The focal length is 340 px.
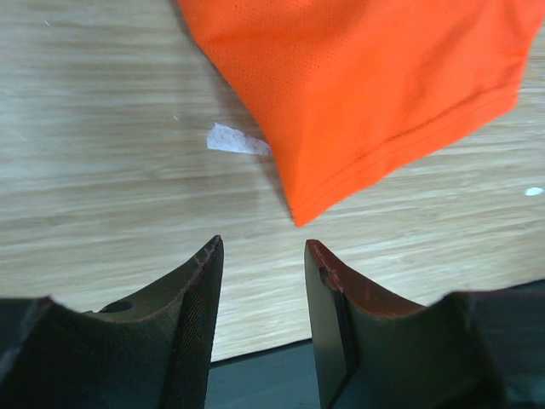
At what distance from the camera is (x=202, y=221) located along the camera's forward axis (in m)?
0.170

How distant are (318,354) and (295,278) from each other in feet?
0.328

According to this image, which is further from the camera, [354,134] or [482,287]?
[482,287]

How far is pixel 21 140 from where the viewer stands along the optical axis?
5.12 inches

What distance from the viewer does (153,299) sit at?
0.083 metres

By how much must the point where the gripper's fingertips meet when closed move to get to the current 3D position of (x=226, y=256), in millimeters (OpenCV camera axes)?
(-22, 9, 34)

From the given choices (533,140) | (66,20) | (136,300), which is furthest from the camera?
(533,140)

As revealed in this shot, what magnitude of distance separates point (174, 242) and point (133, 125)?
61 millimetres

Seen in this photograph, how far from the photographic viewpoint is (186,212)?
0.541ft

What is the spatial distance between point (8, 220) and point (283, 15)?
14.3 cm

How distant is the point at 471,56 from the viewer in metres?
0.169

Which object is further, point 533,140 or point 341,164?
point 533,140

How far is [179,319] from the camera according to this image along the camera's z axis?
2.84 inches

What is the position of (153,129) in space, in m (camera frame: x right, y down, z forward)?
(-0.052, -0.033, 0.144)

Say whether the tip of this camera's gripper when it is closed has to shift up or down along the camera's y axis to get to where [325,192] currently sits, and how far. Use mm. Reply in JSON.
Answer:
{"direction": "up", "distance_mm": 26}

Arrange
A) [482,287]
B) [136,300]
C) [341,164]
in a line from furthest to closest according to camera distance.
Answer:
[482,287]
[341,164]
[136,300]

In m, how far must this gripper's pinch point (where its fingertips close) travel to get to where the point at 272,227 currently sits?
0.036

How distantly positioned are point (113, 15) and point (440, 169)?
0.622 ft

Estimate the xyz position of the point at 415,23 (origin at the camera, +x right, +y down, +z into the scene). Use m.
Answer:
(0.067, -0.085, 0.154)

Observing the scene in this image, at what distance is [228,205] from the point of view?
0.171m

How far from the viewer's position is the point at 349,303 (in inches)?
3.06

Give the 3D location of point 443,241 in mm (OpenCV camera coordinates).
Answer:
(121, 25, 236)

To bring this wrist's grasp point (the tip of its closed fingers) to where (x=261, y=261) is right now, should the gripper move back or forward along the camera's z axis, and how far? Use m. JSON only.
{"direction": "forward", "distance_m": 0.043}

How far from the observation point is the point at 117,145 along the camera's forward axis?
142mm

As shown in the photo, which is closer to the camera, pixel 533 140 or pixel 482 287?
pixel 533 140

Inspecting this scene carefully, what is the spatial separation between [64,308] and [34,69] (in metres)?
0.123

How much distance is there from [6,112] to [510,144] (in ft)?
0.894
